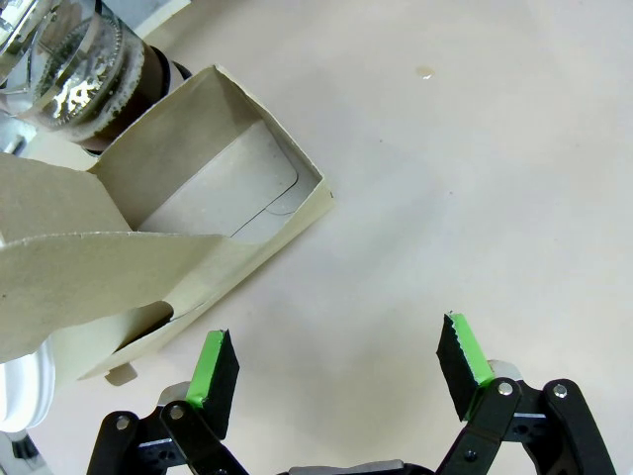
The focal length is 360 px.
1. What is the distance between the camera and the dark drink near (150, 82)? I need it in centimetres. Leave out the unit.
18.7
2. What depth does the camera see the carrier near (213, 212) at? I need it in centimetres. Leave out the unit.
25.8
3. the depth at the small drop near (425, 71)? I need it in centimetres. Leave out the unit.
24.0
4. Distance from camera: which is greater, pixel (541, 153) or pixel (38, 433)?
pixel (38, 433)
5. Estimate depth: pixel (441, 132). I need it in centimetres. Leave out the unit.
23.6
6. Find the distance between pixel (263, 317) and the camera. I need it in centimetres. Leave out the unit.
24.8
